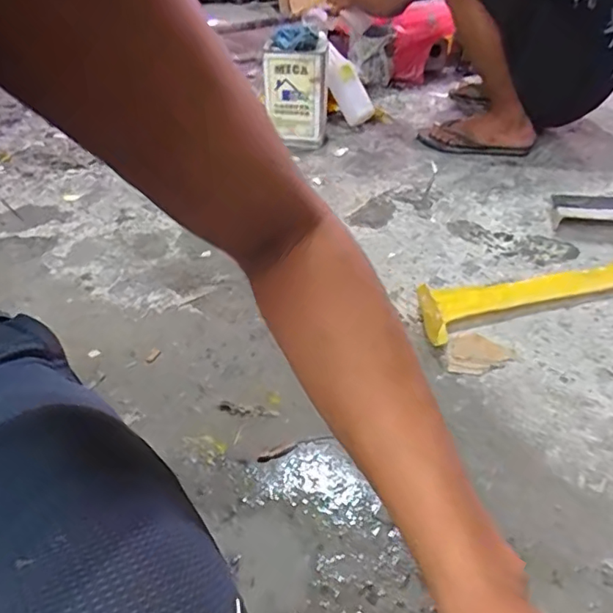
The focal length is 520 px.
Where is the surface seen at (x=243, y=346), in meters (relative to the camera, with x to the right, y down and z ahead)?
(-0.104, 0.067, 0.866)

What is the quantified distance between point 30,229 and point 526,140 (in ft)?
3.956

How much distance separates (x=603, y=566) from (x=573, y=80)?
1075 mm

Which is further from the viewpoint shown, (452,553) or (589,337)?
(589,337)

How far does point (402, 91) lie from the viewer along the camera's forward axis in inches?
65.78

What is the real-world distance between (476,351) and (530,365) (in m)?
0.083

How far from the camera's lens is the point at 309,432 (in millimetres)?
741

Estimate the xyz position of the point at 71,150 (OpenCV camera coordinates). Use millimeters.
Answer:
(-632, -419, 1399)

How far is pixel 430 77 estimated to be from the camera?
1822mm

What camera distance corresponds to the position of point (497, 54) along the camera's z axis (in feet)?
3.939

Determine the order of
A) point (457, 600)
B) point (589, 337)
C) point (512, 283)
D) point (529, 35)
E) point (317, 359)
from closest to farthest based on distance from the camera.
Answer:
1. point (457, 600)
2. point (317, 359)
3. point (589, 337)
4. point (512, 283)
5. point (529, 35)

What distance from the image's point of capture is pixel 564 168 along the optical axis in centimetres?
126.1

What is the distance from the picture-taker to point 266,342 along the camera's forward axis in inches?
34.01

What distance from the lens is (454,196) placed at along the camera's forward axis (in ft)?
3.943

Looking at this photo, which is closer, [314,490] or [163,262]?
[314,490]

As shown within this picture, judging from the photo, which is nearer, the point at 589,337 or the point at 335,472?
the point at 335,472

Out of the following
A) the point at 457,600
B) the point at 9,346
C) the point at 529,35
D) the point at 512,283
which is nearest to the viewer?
the point at 457,600

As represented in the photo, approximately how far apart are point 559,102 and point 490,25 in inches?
10.79

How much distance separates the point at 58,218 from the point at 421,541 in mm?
1136

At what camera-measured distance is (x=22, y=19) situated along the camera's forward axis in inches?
7.46

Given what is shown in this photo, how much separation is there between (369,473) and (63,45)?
0.259 meters

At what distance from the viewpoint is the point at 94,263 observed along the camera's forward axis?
1040mm

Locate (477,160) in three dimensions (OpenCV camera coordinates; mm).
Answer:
(433, -370, 1315)
